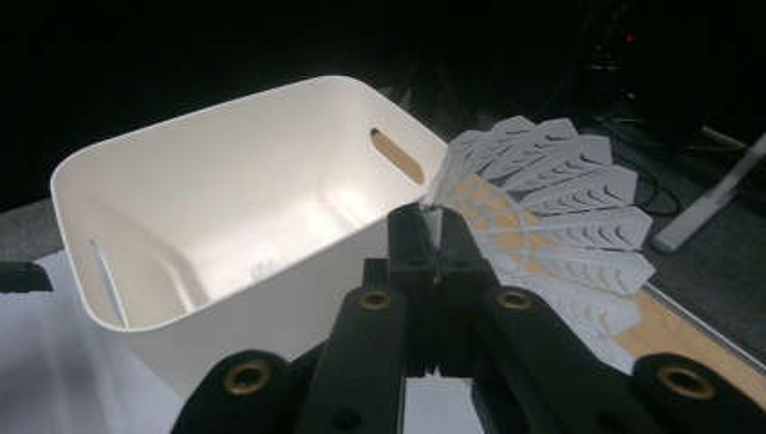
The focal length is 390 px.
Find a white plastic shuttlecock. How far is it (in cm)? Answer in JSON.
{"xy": [494, 185], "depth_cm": 15.8}
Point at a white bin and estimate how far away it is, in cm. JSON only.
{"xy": [224, 207], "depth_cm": 39.4}
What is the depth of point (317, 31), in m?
1.283
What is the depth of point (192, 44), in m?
1.093
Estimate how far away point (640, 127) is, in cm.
177.0
